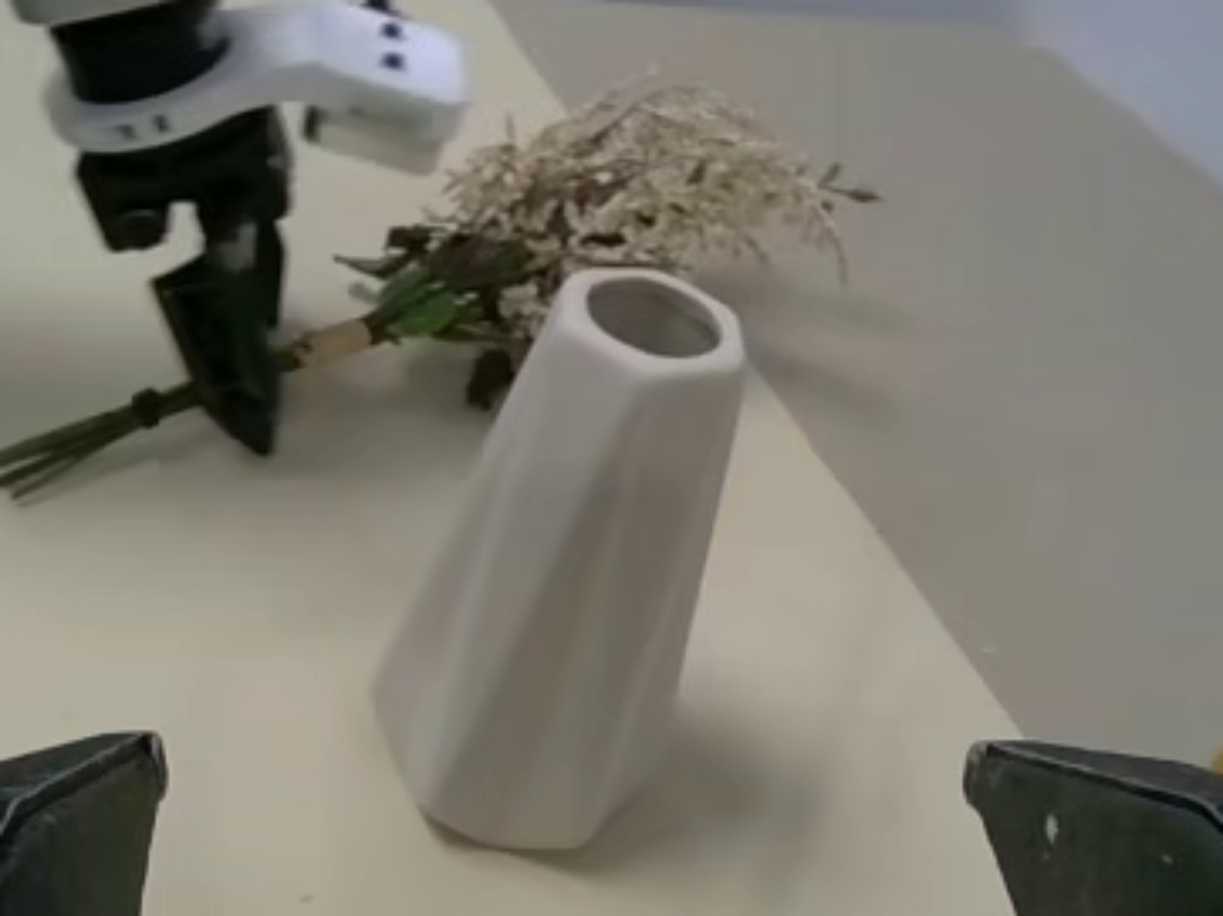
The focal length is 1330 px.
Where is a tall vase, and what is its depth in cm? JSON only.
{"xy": [538, 643], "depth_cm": 30.2}
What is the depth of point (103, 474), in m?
0.42
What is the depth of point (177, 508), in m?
0.42
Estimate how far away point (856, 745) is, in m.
0.41
